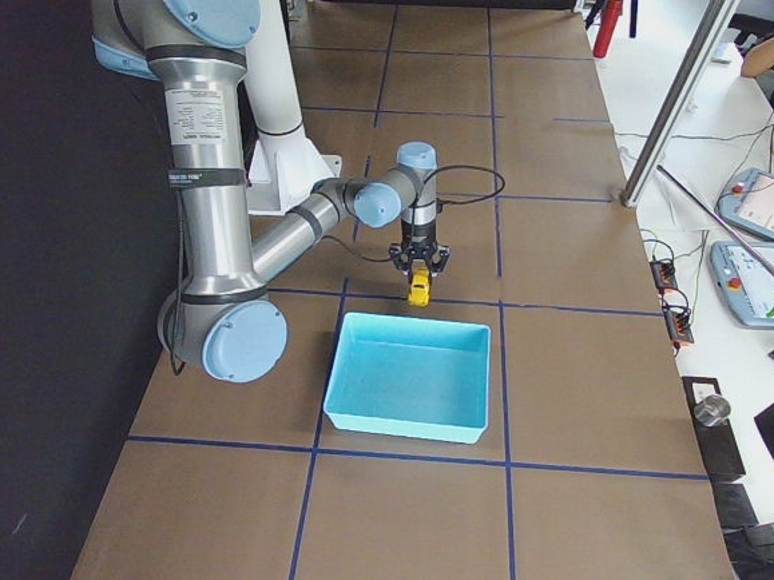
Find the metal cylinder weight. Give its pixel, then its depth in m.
(714, 409), 1.095 m
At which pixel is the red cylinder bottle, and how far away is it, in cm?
(610, 20), 201.2 cm
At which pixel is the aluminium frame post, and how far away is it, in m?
(713, 23), 1.021 m
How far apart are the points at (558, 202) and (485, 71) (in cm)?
73.5
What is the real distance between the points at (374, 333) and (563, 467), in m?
0.500
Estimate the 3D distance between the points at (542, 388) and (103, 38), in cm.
98.7
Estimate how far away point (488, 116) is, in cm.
169.9
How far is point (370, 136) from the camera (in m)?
1.631
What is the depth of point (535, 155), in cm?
157.8
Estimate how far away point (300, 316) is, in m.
1.218
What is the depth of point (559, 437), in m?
1.039
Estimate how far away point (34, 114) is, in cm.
81.7
